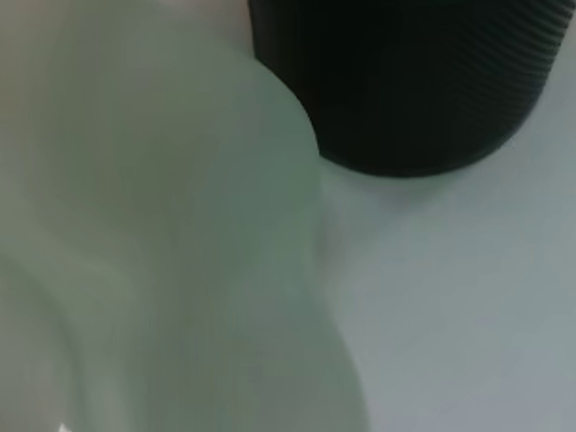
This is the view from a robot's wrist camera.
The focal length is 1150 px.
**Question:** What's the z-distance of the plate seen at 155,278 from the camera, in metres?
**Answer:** 0.277 m

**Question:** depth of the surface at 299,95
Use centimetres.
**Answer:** 26.4 cm

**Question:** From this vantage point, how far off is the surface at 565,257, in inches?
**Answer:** 11.2 in

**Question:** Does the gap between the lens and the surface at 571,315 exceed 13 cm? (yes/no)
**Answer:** yes

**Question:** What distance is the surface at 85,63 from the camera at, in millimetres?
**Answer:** 264 mm

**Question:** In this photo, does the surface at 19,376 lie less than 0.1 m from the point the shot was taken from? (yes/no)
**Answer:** no

